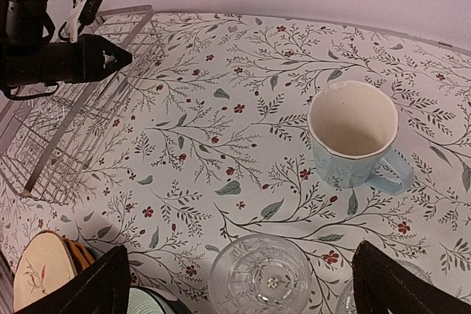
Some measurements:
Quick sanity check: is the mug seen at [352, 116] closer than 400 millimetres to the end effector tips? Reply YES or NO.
YES
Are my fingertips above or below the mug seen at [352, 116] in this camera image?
below
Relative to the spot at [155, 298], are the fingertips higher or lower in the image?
higher
